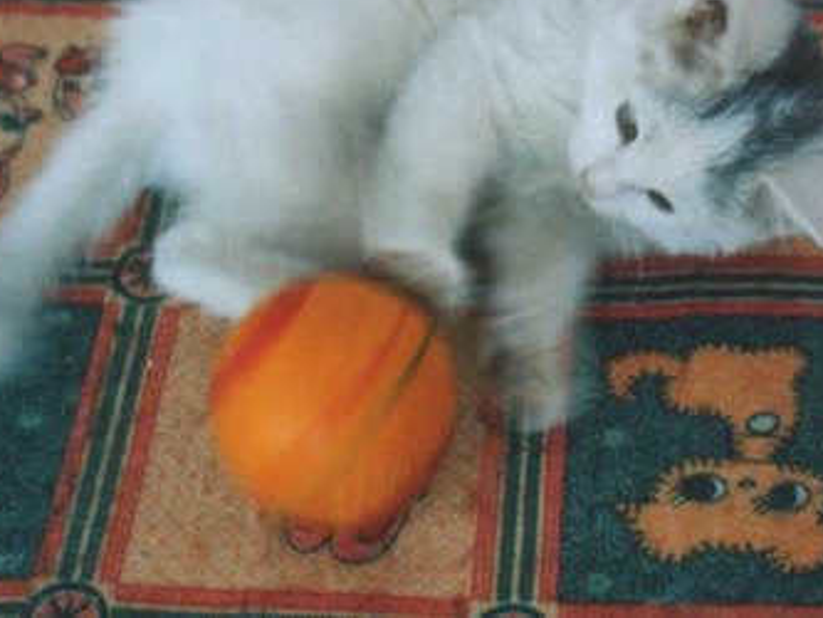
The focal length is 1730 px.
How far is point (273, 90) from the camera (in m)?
0.509
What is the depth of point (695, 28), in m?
0.473
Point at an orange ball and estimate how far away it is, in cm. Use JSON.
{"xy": [334, 401], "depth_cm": 44.1}
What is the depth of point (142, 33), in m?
0.530
